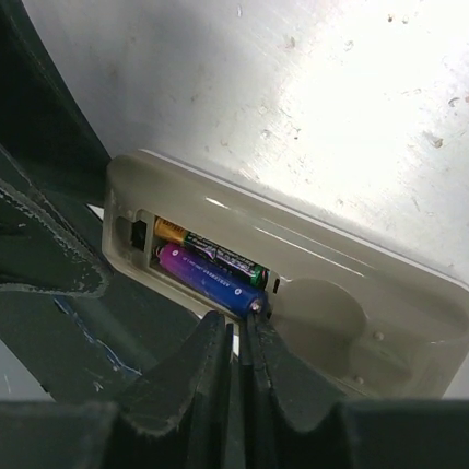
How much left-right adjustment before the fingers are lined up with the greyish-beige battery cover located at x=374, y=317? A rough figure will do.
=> 4 centimeters to the right
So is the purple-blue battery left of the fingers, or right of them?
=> Left
